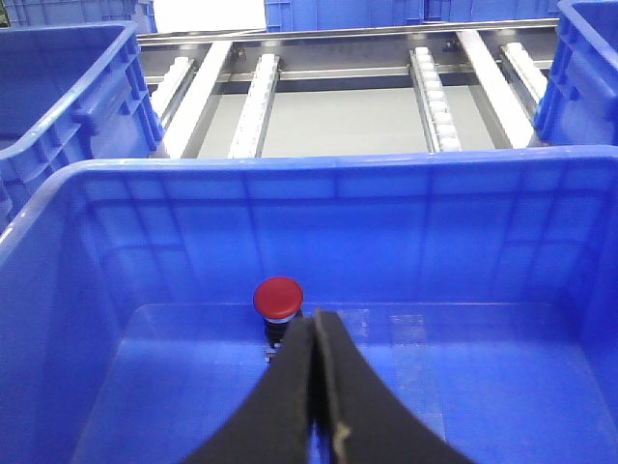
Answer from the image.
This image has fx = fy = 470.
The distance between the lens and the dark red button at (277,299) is 36.7 cm.
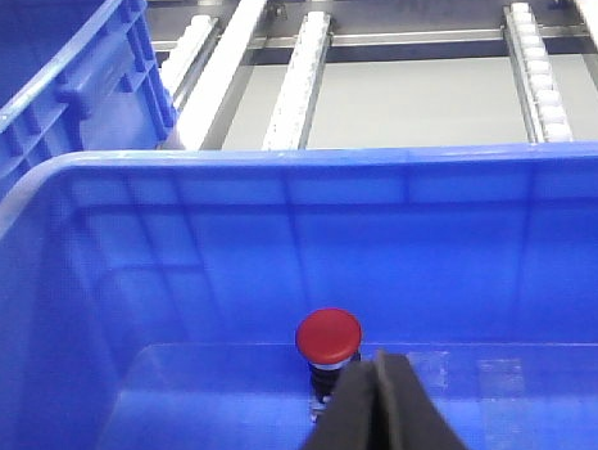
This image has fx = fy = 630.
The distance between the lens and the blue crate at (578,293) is 40.8 cm.
